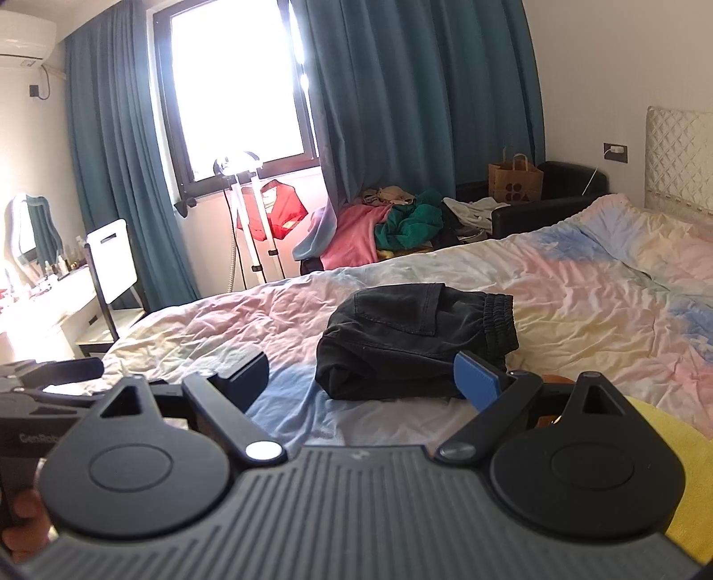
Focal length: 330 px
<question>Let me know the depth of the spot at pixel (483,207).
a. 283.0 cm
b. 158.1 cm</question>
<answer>b. 158.1 cm</answer>
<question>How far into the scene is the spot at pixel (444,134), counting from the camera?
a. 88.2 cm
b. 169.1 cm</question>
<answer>b. 169.1 cm</answer>
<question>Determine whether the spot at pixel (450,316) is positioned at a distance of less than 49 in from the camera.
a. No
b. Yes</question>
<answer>b. Yes</answer>
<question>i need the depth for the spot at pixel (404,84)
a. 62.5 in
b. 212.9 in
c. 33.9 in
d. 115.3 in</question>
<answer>a. 62.5 in</answer>
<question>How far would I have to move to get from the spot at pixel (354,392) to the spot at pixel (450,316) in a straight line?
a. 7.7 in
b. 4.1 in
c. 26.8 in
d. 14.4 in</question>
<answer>a. 7.7 in</answer>
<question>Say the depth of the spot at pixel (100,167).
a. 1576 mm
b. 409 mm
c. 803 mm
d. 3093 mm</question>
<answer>a. 1576 mm</answer>
